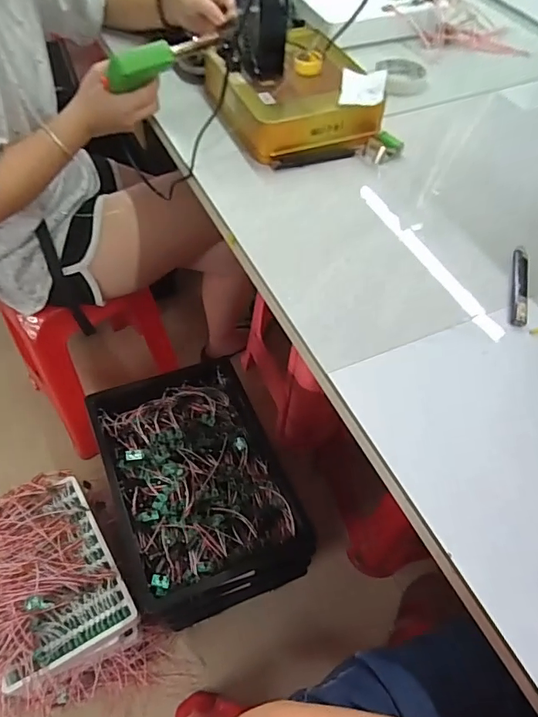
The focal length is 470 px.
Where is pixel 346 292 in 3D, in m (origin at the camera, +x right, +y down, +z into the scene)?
(0.089, -0.071, 0.567)

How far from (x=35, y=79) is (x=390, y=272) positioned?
0.586 meters

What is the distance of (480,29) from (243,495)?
93.5 centimetres

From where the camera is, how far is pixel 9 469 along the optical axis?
116.5 centimetres

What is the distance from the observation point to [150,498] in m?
0.848

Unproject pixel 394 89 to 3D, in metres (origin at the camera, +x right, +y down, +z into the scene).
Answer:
(0.200, -0.420, 0.831)

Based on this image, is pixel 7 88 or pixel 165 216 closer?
pixel 7 88

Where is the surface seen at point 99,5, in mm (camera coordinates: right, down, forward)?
(-283, -575, 871)

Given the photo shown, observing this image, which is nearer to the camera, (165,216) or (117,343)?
(165,216)

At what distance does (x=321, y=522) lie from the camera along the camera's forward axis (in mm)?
1118

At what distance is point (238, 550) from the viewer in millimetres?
790

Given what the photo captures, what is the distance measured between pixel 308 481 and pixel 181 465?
1.279 ft

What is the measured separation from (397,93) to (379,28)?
0.163m

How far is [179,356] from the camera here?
1.556 metres

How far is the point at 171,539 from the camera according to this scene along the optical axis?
80.5 cm

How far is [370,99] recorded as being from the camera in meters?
0.693

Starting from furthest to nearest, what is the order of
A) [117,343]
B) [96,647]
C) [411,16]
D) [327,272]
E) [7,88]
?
1. [117,343]
2. [411,16]
3. [96,647]
4. [7,88]
5. [327,272]

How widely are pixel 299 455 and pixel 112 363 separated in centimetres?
63.8

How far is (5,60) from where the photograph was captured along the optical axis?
2.163 ft

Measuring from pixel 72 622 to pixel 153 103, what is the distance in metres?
0.859

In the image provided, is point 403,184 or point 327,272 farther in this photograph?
point 403,184

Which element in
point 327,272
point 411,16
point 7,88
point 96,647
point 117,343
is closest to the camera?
point 327,272

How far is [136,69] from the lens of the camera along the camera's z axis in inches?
25.71
